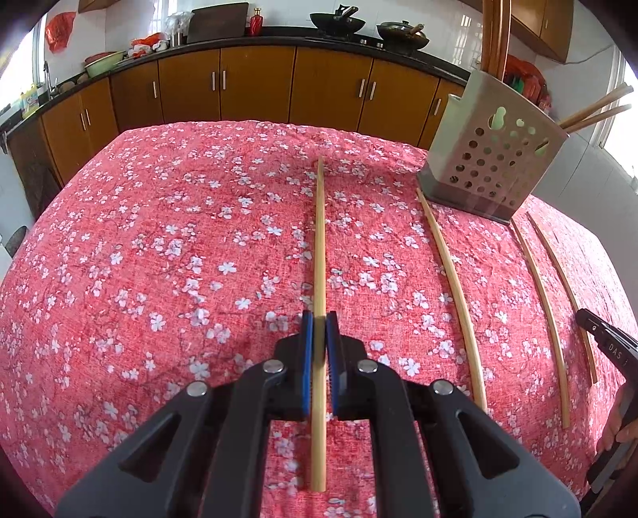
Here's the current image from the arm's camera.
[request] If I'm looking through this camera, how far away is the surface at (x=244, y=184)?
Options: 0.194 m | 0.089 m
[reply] 0.194 m
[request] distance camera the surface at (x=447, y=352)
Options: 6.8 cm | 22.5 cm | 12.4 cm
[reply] 12.4 cm
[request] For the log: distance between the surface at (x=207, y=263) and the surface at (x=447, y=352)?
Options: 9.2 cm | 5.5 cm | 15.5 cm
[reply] 15.5 cm
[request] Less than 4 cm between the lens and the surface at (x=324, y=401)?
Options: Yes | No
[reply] No
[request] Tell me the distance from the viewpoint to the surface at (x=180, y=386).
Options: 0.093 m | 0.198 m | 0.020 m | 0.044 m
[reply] 0.093 m
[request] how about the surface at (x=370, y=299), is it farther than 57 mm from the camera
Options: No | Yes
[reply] Yes
